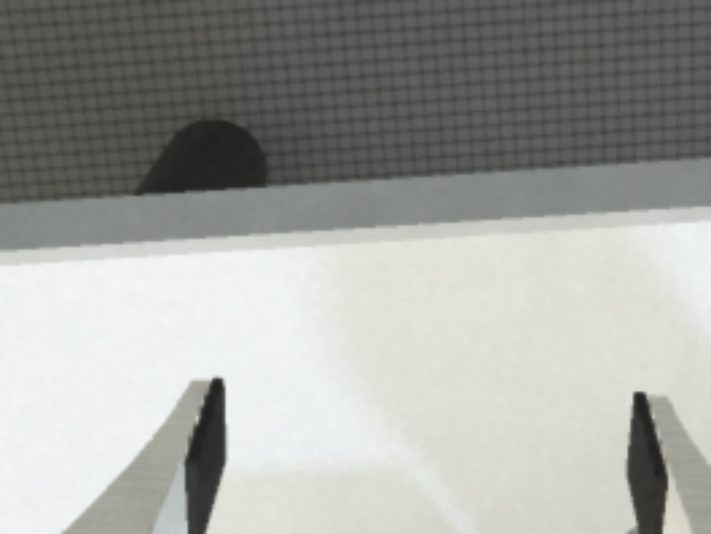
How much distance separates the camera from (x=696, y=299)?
8.58 inches

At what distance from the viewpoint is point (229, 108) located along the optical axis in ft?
3.531

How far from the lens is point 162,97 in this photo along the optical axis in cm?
107.7

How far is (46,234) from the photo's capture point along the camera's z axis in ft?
0.757

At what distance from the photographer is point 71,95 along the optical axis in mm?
1081

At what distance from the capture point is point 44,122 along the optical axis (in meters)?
1.092

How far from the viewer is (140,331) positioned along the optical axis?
0.745ft

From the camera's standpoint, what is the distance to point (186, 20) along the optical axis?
3.443 feet
